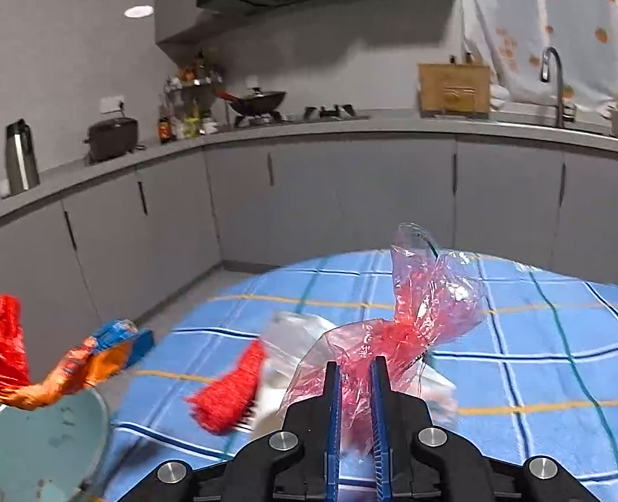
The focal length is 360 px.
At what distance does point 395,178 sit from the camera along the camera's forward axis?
4.696 feet

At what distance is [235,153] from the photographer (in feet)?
5.720

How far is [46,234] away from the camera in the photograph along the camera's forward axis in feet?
3.570

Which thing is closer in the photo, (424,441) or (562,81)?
(424,441)

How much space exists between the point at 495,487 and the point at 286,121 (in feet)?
5.866

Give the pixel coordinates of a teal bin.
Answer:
(38, 458)

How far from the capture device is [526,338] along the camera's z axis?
1.094 ft

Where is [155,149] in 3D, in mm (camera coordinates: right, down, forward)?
(-713, -474, 1523)

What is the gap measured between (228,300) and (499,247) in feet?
4.035

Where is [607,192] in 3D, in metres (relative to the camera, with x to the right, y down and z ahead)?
(1.129, -0.255, 1.026)

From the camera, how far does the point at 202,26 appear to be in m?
1.837

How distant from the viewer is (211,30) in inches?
77.77

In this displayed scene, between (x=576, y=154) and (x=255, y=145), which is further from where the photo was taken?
(x=255, y=145)

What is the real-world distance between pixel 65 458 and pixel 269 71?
87.54 inches

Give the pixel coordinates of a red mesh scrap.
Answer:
(229, 394)

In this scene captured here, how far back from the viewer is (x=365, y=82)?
1.858m

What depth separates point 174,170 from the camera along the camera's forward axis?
1.660 m

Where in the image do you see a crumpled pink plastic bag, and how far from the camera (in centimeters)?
(414,318), 15.8 centimeters

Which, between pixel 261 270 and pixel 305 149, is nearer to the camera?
pixel 305 149

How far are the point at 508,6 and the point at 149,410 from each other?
220.2cm
